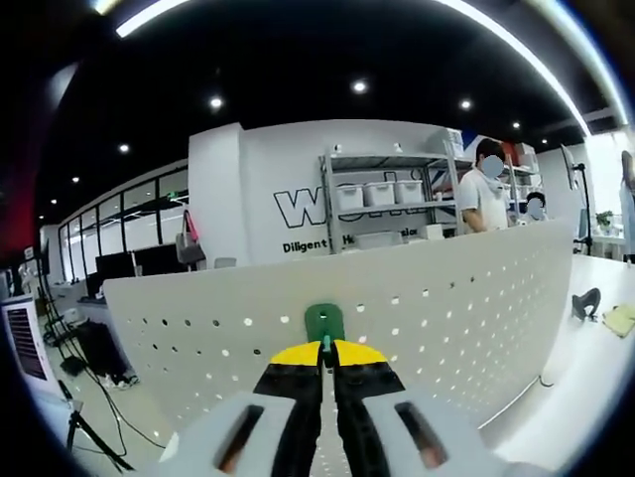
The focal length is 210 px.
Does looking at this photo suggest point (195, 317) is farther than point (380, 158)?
No

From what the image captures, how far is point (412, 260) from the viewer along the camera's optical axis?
13.7 cm

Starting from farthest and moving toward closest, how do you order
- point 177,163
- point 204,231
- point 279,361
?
point 177,163 → point 204,231 → point 279,361

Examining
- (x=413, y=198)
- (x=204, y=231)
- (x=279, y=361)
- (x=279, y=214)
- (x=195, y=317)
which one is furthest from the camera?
(x=279, y=214)

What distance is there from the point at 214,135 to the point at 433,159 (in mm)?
2698

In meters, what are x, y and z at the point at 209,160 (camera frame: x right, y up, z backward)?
(-1.346, 0.988, -2.103)

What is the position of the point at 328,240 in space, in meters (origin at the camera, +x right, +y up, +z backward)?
(0.075, 0.031, -2.583)

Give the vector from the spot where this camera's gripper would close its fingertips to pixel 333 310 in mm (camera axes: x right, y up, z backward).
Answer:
(10, 8, -4)

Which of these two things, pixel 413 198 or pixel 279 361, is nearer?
pixel 279 361

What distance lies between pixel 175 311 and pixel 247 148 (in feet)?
8.98

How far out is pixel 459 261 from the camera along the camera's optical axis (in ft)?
0.46

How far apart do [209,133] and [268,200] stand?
3.887 ft

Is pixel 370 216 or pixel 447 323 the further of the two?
pixel 370 216

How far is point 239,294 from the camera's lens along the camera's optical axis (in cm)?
12.8

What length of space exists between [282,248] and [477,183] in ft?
7.11

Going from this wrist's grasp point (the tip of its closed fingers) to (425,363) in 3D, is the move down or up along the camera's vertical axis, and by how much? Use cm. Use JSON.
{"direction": "down", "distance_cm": 5.5}

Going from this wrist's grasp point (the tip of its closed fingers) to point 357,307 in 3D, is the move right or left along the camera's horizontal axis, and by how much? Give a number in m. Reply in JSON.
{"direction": "right", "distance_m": 0.026}

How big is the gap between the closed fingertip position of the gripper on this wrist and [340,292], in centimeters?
2.5

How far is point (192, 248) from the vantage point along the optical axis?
202.4cm

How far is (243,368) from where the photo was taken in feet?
0.43

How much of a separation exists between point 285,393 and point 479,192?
5.132 feet

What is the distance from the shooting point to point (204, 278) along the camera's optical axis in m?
0.12

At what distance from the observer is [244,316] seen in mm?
129

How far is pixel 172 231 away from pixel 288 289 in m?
3.62

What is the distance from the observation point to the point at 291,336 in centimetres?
13.3

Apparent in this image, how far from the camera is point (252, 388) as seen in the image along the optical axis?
0.443ft

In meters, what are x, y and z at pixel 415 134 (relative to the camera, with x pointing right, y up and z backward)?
(1.380, 1.623, -2.614)
